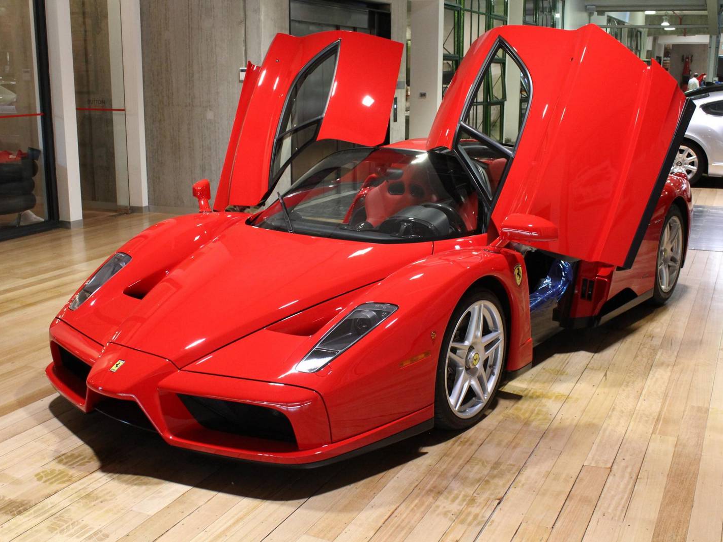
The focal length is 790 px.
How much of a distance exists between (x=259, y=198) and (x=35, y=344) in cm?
153

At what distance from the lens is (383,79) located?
4.61 m

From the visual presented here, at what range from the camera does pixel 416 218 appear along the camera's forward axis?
3.65m

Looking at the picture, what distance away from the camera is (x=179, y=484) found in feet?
9.57

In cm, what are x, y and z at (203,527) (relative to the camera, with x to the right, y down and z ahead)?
(-52, 85, 262)

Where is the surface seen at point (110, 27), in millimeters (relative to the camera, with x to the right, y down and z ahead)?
(-2888, -2803, 9155)

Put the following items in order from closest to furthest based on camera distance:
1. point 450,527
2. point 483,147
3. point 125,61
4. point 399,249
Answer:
point 450,527 → point 399,249 → point 483,147 → point 125,61

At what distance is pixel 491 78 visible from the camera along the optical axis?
54.0 feet

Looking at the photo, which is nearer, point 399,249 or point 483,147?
point 399,249

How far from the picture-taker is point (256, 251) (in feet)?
11.5

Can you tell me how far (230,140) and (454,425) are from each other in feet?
7.44

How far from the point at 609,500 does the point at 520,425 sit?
679mm

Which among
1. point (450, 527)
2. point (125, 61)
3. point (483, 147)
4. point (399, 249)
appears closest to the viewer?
point (450, 527)

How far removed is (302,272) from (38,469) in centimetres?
126

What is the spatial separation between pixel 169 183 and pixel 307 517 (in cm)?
724

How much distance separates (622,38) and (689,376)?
19.1 m

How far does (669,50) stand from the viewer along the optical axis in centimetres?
2144

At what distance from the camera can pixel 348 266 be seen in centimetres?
330

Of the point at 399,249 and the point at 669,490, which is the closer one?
the point at 669,490

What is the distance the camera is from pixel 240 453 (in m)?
2.73

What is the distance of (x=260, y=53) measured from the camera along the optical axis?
28.2ft

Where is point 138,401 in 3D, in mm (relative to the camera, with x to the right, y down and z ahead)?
(-781, 457, 2781)

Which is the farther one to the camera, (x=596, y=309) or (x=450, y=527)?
(x=596, y=309)
